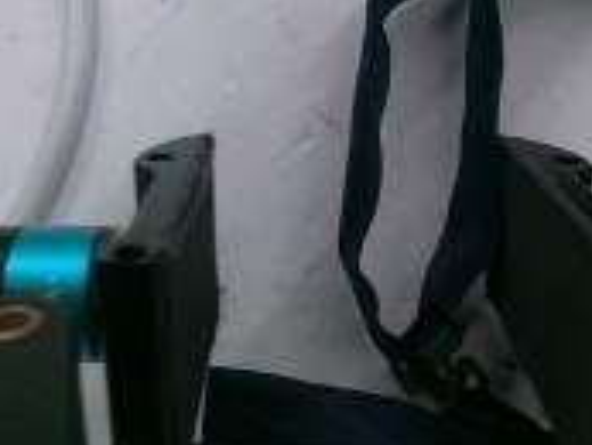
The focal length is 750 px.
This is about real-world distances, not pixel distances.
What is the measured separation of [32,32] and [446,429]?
10.3 cm

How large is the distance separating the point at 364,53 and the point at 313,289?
40 mm

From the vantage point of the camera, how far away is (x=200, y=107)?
129mm

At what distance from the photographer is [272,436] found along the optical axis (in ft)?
0.270

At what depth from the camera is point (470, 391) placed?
8.6 centimetres

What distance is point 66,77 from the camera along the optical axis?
132mm

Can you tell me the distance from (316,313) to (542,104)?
5.0cm

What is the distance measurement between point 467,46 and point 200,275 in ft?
0.207

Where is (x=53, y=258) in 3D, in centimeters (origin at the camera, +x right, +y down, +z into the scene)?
(-2.5, 0.4, 7.7)

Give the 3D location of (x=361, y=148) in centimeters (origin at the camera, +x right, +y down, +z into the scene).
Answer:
(1.1, -1.2, 12.2)

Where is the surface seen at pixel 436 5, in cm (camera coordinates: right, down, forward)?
(2.4, -3.8, 12.6)

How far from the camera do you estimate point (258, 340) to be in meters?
0.121

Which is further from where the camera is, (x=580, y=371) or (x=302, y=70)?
(x=302, y=70)

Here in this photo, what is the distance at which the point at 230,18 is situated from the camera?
13.1 centimetres

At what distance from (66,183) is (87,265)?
0.059 meters

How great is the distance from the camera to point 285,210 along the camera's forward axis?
0.405 feet

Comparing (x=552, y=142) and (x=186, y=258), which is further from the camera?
(x=552, y=142)

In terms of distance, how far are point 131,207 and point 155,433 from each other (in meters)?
0.060

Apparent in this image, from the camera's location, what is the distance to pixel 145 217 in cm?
7.9

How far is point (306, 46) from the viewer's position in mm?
128

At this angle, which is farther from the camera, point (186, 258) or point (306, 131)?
point (306, 131)
